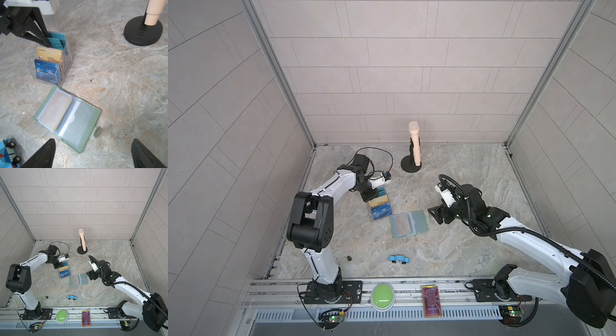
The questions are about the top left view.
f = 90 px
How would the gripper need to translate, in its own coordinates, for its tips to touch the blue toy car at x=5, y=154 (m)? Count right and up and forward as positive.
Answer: -0.193, -0.128, +0.070
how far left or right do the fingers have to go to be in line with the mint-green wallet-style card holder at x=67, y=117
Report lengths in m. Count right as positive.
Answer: -0.058
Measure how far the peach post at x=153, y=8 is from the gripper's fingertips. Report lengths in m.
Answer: 0.267
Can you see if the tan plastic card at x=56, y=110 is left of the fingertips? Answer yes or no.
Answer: yes
